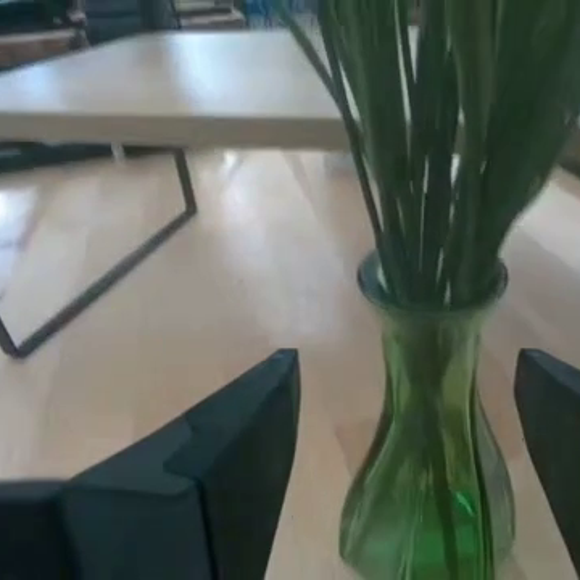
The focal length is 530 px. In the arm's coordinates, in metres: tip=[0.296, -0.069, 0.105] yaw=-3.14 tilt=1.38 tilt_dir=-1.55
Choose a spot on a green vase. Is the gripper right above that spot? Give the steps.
Green vase: at (426, 459)
Where the gripper would land: below the picture
Gap right in the picture: about 0.002 m
Gap up in the picture: about 0.024 m
Picture right, in the arm's axes = (cos(yaw), sin(yaw)) = (cos(-3.14), sin(-3.14)) = (-1.000, -0.002)
Picture up, in the arm's axes = (-sin(yaw), cos(yaw)) = (0.002, -1.000)
Move = gap right * picture right + gap up * picture up = 0.002 * (-1.000, -0.002) + 0.024 * (0.002, -1.000) = (-0.002, -0.024) m
New position = tip + move = (0.296, -0.069) + (-0.002, -0.024) = (0.294, -0.093) m
Length of the move = sqrt((-0.002)^2 + (-0.024)^2) = 0.024 m
Lined up (within 0.02 m)? 0.024 >= 0.02, so no
